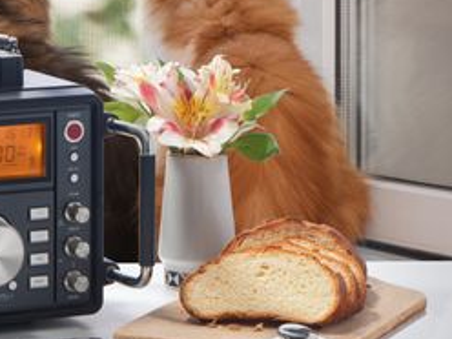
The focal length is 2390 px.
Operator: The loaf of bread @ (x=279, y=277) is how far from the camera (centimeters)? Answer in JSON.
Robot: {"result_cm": 180.9}
